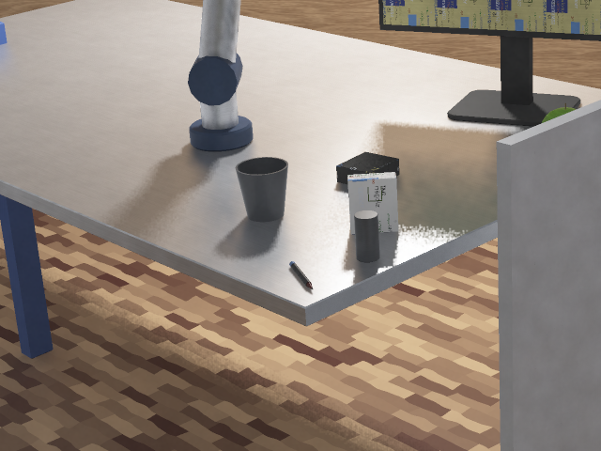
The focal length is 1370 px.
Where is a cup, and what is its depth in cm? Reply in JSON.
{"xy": [263, 187], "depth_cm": 211.2}
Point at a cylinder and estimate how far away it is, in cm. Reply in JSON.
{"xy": [366, 236], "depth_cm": 195.7}
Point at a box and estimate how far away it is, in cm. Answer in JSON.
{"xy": [375, 198], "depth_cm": 205.0}
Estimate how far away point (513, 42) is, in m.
2.54
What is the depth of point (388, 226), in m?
2.07
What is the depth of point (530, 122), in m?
2.48
